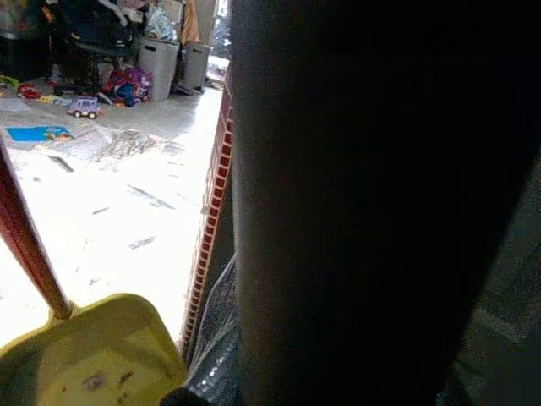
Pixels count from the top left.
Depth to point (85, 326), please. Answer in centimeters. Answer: 53.9
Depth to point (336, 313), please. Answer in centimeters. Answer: 7.1
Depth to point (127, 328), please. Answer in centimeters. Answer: 57.2
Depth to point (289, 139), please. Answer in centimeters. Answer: 6.8
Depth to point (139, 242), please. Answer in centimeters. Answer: 127.1
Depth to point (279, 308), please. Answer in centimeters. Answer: 7.7
